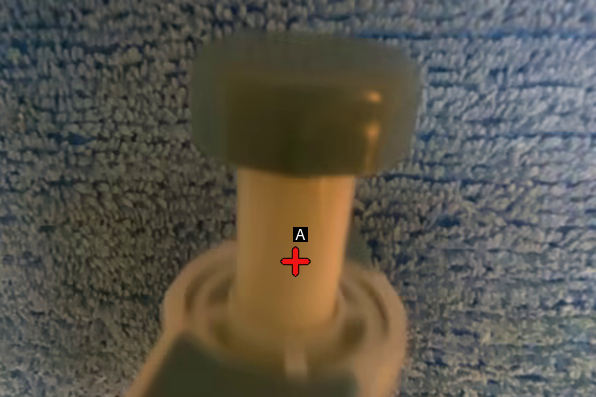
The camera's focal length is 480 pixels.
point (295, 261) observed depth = 80 mm
